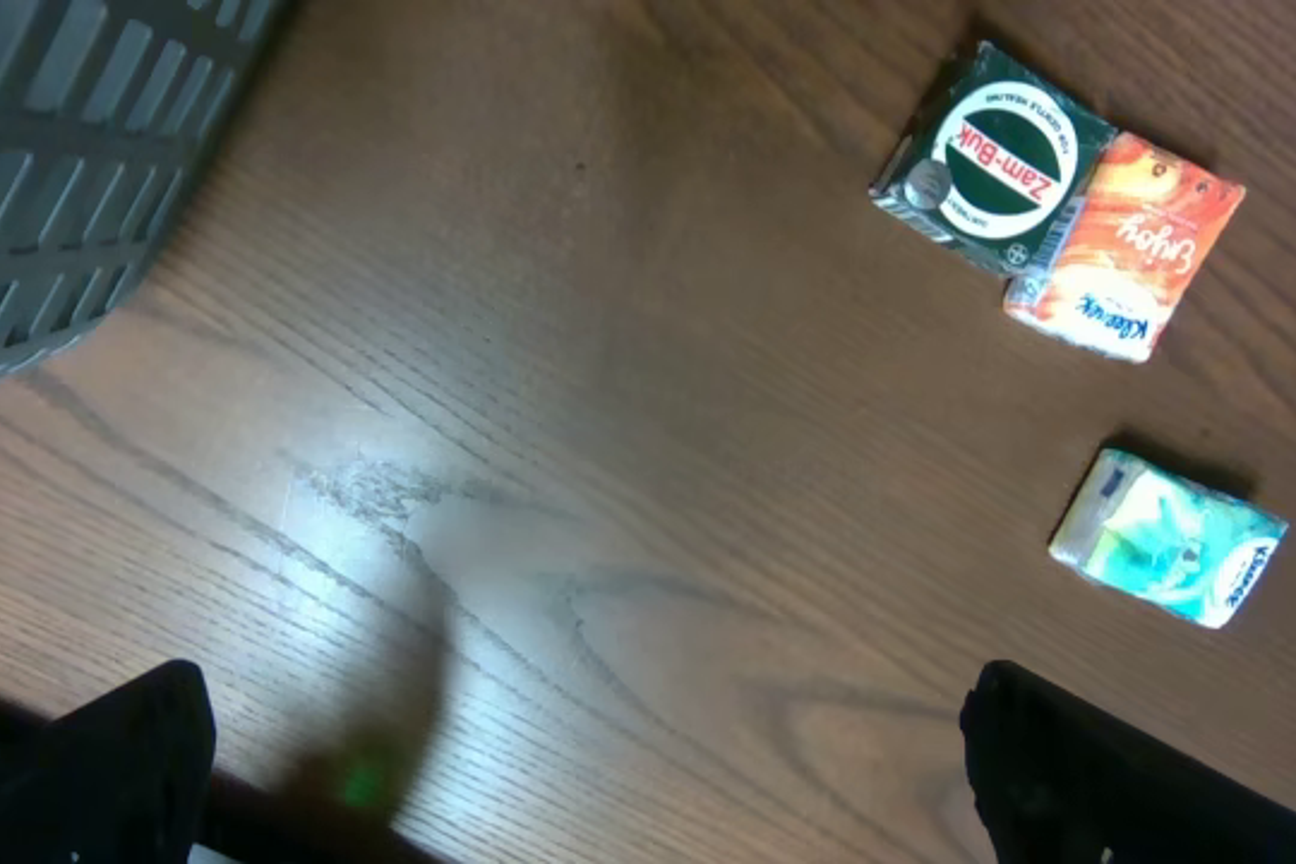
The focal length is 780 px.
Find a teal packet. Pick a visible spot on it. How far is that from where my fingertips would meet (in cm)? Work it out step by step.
Where the fingertips would meet: at (574, 710), depth ≈ 9.5 cm
Teal packet: at (1160, 538), depth ≈ 31.8 cm
Forward = object depth - fingertip depth = 31.8 - 9.5 = 22.3 cm
Right of the fingertips ≈ 23.9 cm
Down from the fingertips ≈ 0.9 cm
Total distance = √(forward² + right² + down²) = √(22.3² + 23.9² + 0.9²) = 32.7 cm
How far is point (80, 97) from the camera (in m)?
0.180
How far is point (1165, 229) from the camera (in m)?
0.287
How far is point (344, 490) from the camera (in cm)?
33.3
